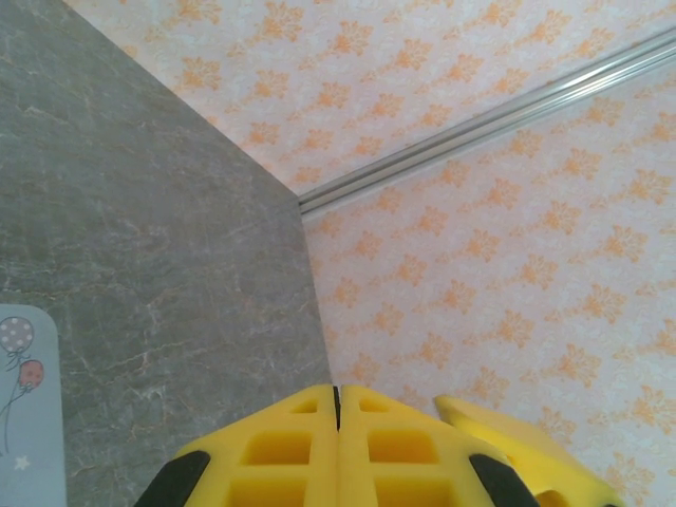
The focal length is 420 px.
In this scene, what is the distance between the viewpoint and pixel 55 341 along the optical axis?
20.5cm

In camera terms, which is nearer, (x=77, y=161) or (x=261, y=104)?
(x=77, y=161)

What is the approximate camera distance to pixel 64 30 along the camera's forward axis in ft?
1.28

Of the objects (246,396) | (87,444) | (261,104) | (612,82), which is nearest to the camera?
(87,444)

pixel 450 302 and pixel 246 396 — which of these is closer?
pixel 246 396

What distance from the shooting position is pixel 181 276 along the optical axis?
16.51 inches

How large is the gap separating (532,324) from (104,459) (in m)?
0.56

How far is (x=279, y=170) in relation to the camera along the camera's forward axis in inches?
28.88

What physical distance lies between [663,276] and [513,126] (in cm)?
32.1

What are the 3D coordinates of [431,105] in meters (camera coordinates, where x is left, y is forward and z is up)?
(-0.160, 0.672, 0.243)

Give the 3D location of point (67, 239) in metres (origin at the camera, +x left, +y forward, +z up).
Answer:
(0.204, 0.316, 0.012)

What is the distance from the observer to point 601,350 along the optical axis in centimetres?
56.8

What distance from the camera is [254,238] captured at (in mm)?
584

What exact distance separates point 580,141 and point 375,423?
73.5 cm

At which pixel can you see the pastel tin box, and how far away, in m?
(19, 401), 0.181 m

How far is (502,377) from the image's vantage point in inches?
24.02

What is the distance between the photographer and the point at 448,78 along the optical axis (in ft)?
2.05

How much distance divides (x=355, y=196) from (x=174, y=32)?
42.5 centimetres
